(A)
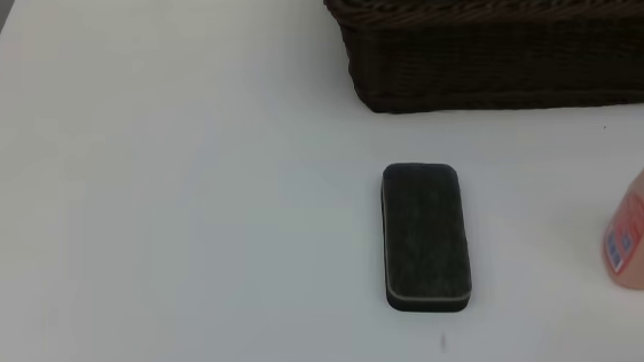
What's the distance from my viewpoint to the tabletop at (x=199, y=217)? About 0.472 metres from the camera.
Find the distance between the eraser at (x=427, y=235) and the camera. I'd estimate 0.439 metres.
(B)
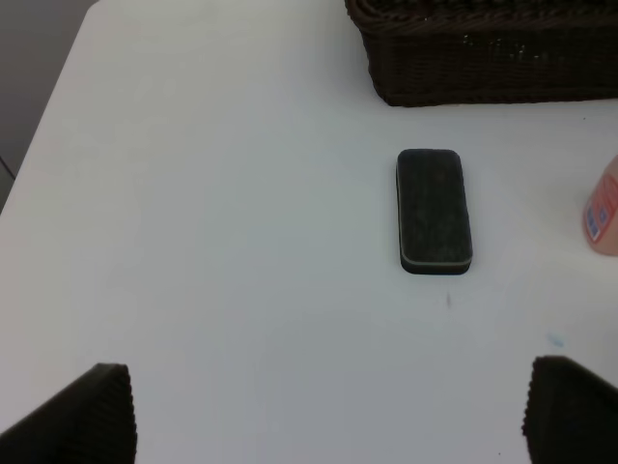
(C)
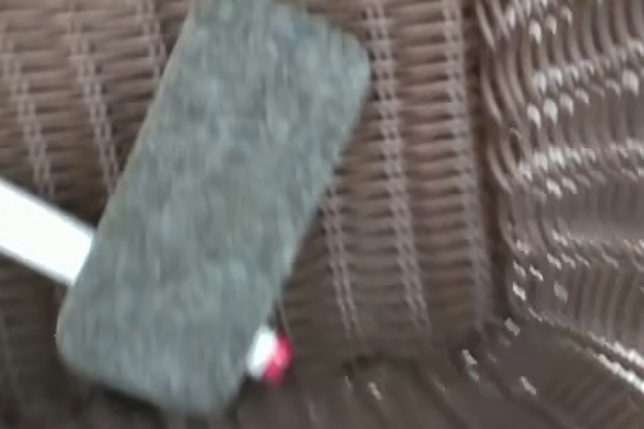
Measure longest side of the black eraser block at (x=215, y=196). Estimated 0.110 metres.
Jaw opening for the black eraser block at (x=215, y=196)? About 0.050 metres, judging by the image.
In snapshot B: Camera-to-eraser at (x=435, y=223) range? The depth is 0.431 metres.
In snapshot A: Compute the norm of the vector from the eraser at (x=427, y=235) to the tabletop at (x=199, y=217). 0.152 metres or so.
